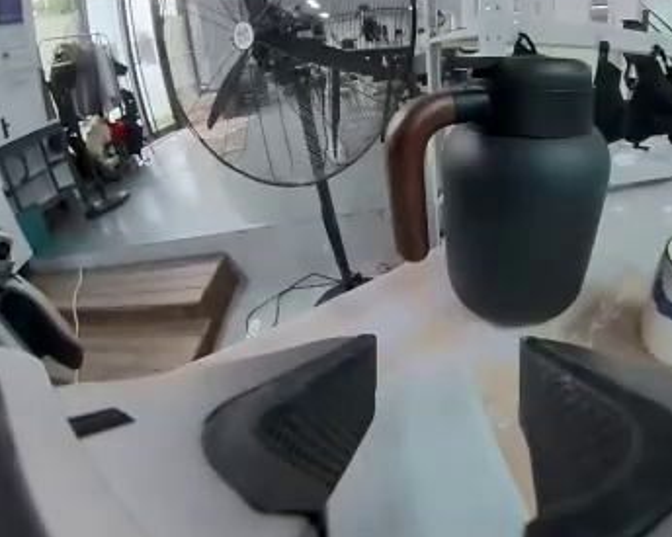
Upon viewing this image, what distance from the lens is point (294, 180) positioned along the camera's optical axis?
2.749 ft

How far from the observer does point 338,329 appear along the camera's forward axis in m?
0.290

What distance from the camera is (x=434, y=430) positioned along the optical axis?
197 millimetres

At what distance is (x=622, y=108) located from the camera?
0.344 meters

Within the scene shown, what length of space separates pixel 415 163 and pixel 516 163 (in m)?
0.064

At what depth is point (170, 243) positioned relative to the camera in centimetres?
155.6

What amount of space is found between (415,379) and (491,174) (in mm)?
167

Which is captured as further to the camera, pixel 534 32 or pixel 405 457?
pixel 534 32

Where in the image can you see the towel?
[417,520]

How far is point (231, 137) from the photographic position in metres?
0.817

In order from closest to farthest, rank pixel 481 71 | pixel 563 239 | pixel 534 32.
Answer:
pixel 481 71
pixel 563 239
pixel 534 32

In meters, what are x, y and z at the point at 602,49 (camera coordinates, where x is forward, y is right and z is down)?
(0.323, 0.522, -0.438)

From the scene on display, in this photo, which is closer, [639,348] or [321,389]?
[321,389]

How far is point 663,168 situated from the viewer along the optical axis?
0.476 metres

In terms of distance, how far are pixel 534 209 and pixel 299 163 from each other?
0.740 meters

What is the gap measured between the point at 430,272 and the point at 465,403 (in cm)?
14.7

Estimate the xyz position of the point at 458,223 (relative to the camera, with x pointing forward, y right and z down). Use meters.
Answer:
(0.205, 0.089, -0.031)

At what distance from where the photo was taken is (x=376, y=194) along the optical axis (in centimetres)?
140.6
